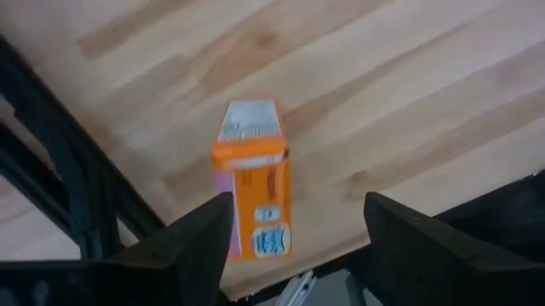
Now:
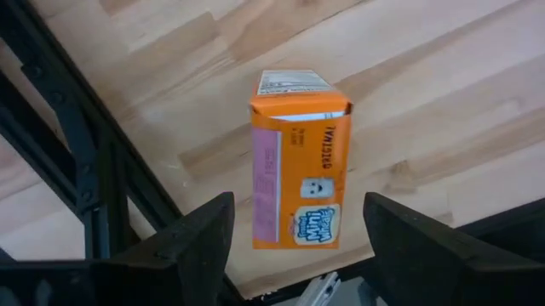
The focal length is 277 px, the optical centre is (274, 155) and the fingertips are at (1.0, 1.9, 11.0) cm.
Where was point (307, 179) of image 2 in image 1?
[259, 207]
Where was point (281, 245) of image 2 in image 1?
[245, 258]
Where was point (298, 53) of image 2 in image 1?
[260, 85]
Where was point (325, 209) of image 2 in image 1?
[276, 228]
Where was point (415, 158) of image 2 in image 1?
[372, 168]
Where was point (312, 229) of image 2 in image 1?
[268, 245]
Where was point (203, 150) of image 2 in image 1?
[183, 172]
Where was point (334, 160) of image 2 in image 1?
[278, 192]
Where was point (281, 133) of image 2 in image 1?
[235, 175]
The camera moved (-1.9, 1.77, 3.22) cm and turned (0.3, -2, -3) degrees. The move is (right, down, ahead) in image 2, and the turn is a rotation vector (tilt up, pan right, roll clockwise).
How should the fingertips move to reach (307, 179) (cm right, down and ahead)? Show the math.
Same point in image 1: (259, 207)
Lens distortion: small
Corrected for the turn = (259, 207) rotated by (-0.3, 2, 3) degrees = (266, 208)
Disparity in x = 266 − 307 = -41 px
Pixels from centre = 266 − 274 = -8 px
Depth = (focal length × move right − pixels from centre × move ahead) / disparity = (277 × (-1.9) − (-8) × 3.22) / (-41) = (-526.3 − (-25.76)) / (-41) = -500.54 / (-41) = 12.2 cm
Right of the camera = (x − centre x) × depth / focal length = (307 − 274) × 12.2 / 277 = 1.5 cm
Down from the camera = (y − centre y) × depth / focal length = (179 − 155) × 12.2 / 277 = 1.1 cm
From the fingertips = (right, down, depth) − fingertips = (1.5, 1.1, 12.2) − (1.0, 1.9, 11.0) = (0.5, -0.8, 1.2) cm
Would closing now pinch that exact spot? maybe
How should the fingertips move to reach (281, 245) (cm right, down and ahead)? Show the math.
Same point in image 1: (245, 258)
Lens distortion: small
Corrected for the turn = (245, 258) rotated by (-0.3, 2, 3) degrees = (249, 258)
Disparity in x = 249 − 281 = -32 px
Pixels from centre = 249 − 274 = -25 px
Depth = (focal length × move right − pixels from centre × move ahead) / disparity = (277 × (-1.9) − (-25) × 3.22) / (-32) = (-526.3 − (-80.5)) / (-32) = -445.8 / (-32) = 13.9 cm
Right of the camera = (x − centre x) × depth / focal length = (281 − 274) × 13.9 / 277 = 0.4 cm
Down from the camera = (y − centre y) × depth / focal length = (245 − 155) × 13.9 / 277 = 4.5 cm
From the fingertips = (right, down, depth) − fingertips = (0.4, 4.5, 13.9) − (1.0, 1.9, 11.0) = (-0.6, 2.6, 2.9) cm
Would closing now pinch that exact spot? no
